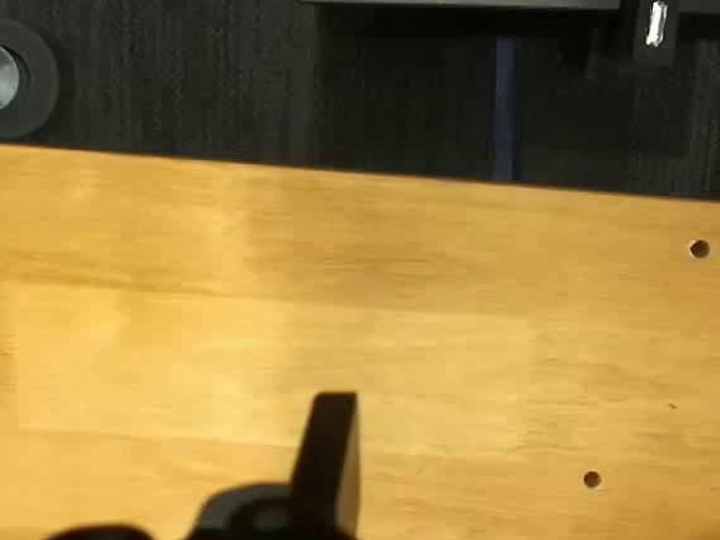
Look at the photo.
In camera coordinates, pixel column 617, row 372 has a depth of 1.5ft.
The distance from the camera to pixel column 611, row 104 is 4.1ft.
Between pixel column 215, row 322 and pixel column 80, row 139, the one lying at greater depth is pixel column 80, row 139.
